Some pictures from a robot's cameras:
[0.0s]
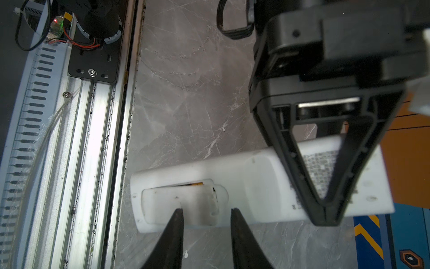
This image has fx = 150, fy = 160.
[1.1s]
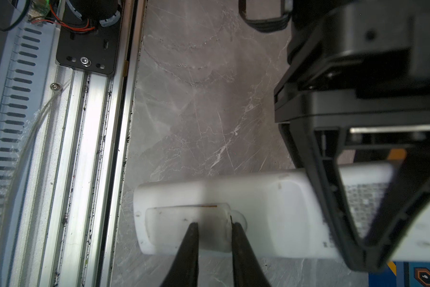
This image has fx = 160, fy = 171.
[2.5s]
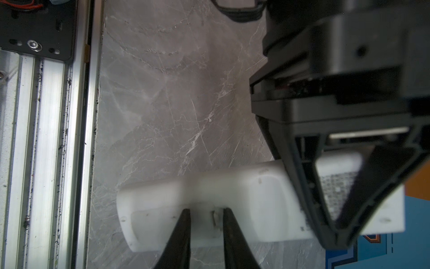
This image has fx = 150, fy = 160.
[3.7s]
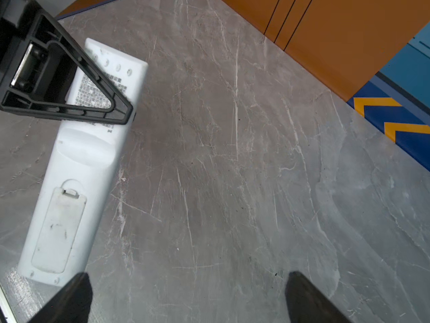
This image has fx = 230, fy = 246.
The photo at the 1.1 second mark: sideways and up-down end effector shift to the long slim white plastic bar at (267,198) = 3cm right, 2cm up.
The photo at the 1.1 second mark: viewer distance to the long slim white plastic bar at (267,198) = 9cm.
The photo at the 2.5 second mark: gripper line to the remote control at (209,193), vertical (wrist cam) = 1cm up.
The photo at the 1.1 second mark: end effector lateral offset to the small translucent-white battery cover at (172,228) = 3cm left.
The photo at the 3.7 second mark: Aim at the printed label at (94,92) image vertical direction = Up.
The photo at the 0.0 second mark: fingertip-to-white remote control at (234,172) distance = 3cm.
